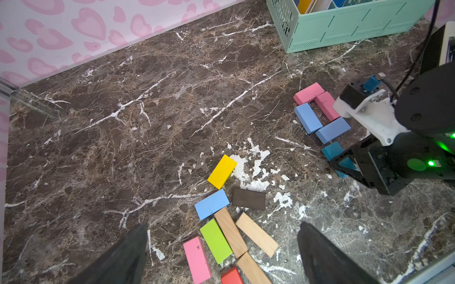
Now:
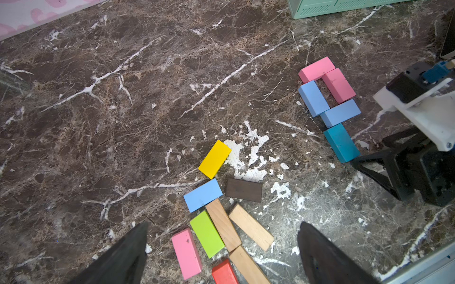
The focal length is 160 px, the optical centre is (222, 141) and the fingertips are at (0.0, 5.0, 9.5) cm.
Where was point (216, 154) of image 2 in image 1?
[223, 167]
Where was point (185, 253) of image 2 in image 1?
[195, 259]
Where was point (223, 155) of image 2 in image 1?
[229, 168]
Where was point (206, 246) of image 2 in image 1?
[215, 253]
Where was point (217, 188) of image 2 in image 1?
[225, 197]
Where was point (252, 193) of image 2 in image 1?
[256, 201]
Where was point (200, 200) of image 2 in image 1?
[209, 208]
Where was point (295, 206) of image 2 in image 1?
[297, 214]
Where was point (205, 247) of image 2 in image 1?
[214, 254]
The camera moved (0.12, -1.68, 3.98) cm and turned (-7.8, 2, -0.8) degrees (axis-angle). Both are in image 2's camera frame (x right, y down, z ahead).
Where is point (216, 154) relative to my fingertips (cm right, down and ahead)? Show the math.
Same point in image 1: (223, 167)
Lens distortion: small
Without the rotation = (223, 167) rotated by (7.8, -2, 0.8) degrees = (217, 145)
Parallax in y = 145 - 154 = -9 px, too small to triangulate
Estimated depth ≈ 27.9 cm
Right of the camera ≈ -1.1 cm
Down from the camera ≈ 2.1 cm
Offset = (right, down, depth) - fingertips = (-1.1, 2.1, 27.9) - (0.0, 5.0, 9.5) = (-1.1, -2.9, 18.4) cm
Would the fingertips close on that exact spot? no
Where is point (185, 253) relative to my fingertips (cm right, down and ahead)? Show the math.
Same point in image 1: (195, 259)
Lens distortion: small
Without the rotation = (195, 259) rotated by (7.8, -2, 0.8) degrees = (190, 228)
Parallax in y = 228 - 253 = -25 px
Pixels from centre = 228 - 141 = 87 px
Depth = (focal length × move down - pixels from centre × move ahead) / parallax = (160 × (-1.68) - 87 × 3.98) / (-25) = (-268.8 - 346.26) / (-25) = -615.06 / (-25) = 24.6 cm
Right of the camera ≈ -5.7 cm
Down from the camera ≈ 16.2 cm
Offset = (right, down, depth) - fingertips = (-5.7, 16.2, 24.6) - (0.0, 5.0, 9.5) = (-5.7, 11.2, 15.1) cm
Would the fingertips close on that exact spot? no
